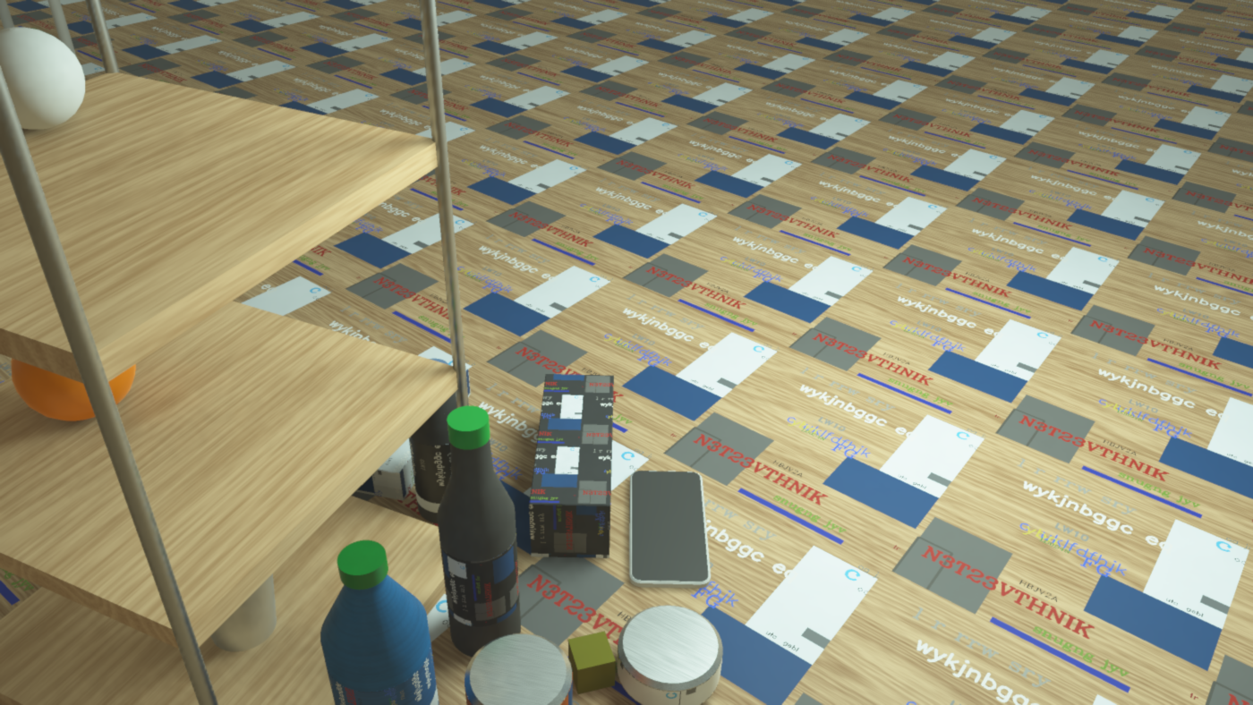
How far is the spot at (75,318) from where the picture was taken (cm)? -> Approximately 43.5 centimeters.
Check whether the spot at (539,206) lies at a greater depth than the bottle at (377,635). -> Yes
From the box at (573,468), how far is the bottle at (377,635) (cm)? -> Roughly 31.9 centimeters in a straight line.
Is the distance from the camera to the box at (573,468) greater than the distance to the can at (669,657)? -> Yes
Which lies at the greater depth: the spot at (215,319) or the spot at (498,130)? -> The spot at (498,130), I'd say.
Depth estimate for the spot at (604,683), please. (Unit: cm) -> Maybe 78.6 centimeters.
